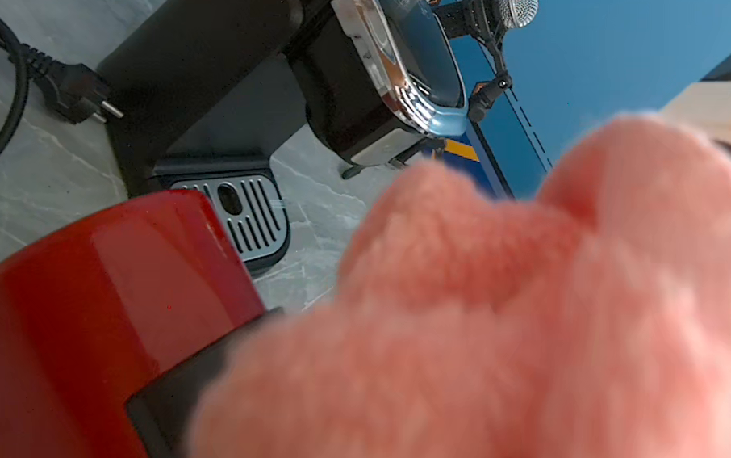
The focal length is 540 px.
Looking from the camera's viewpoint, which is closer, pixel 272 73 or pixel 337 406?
pixel 337 406

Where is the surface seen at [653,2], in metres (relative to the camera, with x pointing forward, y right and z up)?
(0.662, 0.403, 0.295)

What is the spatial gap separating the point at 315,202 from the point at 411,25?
0.275 meters

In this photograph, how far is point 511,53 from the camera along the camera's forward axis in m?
0.800

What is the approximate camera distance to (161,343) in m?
0.220

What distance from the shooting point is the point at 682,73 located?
0.649 m

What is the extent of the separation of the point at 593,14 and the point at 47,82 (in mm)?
644

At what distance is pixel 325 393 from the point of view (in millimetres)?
67

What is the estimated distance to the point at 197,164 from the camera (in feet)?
1.557

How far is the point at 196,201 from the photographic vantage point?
0.773 feet

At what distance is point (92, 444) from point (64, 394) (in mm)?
18

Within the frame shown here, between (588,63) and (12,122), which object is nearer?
(12,122)

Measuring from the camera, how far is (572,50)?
74.1 cm

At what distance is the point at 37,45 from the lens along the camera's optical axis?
458 millimetres

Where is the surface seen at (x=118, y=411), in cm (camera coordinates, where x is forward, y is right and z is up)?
(21.6, -7.5, -5.2)

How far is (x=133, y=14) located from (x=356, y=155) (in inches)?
11.21
